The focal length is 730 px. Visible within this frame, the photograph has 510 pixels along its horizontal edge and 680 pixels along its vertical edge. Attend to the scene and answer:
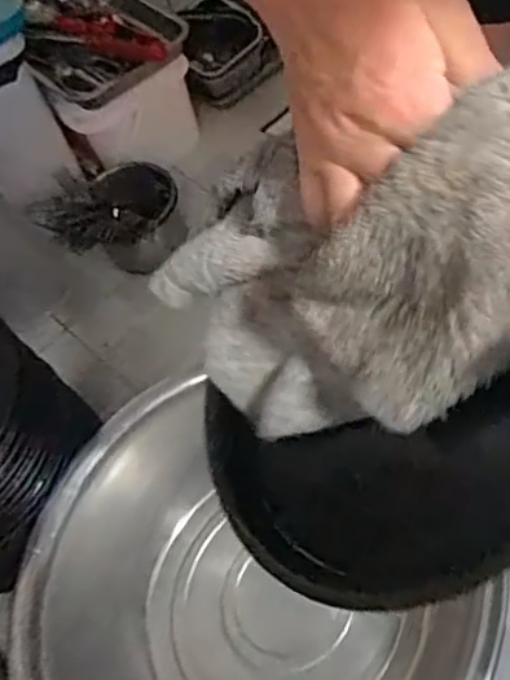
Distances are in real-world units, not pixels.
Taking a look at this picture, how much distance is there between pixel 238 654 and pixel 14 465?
0.385m

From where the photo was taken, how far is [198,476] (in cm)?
91.6

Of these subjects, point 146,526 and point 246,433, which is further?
point 146,526

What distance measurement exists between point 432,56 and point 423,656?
2.177 feet

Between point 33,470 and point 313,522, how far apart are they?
78.7cm

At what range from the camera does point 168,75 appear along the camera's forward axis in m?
1.128

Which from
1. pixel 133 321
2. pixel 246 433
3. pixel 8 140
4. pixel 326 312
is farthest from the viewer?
pixel 133 321

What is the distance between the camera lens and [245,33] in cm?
121.4

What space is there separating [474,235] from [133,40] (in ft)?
2.855

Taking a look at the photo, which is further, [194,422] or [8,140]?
[8,140]

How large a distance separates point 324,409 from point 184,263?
122mm

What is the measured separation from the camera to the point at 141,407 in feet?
2.850

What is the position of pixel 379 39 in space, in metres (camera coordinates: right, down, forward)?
(0.050, -0.121, 0.275)

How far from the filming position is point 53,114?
3.434ft

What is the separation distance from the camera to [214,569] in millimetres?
884

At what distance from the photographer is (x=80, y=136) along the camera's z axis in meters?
1.085

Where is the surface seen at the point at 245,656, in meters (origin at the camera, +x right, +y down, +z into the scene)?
(-0.001, 0.329, 0.837)

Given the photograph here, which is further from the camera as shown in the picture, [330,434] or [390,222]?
[330,434]

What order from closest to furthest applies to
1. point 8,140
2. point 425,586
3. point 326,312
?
point 425,586
point 326,312
point 8,140

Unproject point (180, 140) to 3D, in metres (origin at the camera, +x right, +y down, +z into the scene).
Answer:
(-0.116, -0.334, 1.209)

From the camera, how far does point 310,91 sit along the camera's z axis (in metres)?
0.304

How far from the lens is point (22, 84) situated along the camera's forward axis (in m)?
1.002

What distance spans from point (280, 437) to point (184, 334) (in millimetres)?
784
